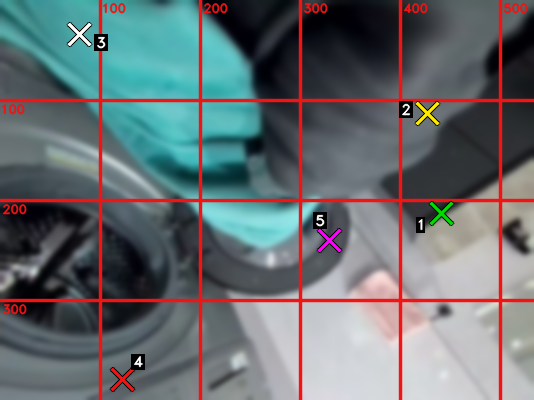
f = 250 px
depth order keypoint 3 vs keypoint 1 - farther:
keypoint 1
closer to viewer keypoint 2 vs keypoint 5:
keypoint 2
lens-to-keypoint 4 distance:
0.324 m
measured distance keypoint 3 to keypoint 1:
1.130 m
